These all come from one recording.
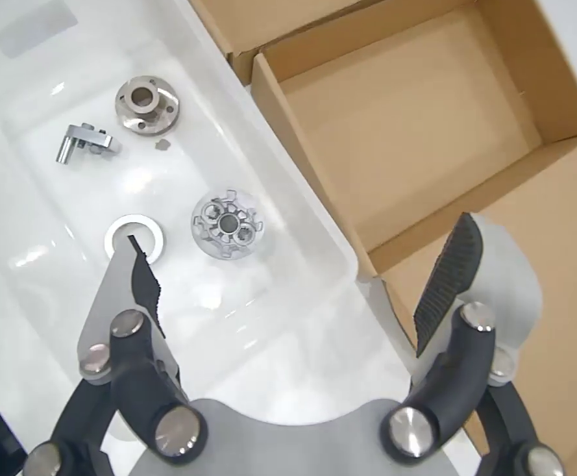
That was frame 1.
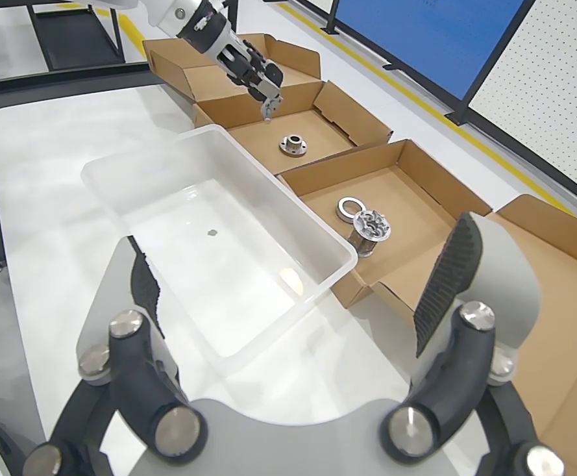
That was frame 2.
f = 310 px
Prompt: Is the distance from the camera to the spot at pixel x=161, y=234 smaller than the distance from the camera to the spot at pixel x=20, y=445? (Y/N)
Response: Y

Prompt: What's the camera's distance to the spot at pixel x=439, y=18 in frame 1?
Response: 0.33 metres

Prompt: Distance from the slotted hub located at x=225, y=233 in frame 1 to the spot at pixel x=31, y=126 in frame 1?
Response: 0.21 metres

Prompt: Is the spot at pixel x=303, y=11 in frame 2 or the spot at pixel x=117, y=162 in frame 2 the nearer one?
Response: The spot at pixel x=117, y=162 in frame 2

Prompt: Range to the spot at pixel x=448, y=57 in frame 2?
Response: 1.82 metres

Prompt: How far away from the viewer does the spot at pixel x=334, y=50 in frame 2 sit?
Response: 2.25 metres

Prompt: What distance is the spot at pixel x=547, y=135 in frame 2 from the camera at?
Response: 1.57 metres

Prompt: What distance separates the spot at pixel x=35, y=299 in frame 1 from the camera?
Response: 0.29 metres

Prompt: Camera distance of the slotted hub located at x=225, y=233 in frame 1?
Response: 0.28 metres

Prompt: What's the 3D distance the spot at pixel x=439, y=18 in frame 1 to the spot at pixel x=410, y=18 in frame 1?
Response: 0.06 metres

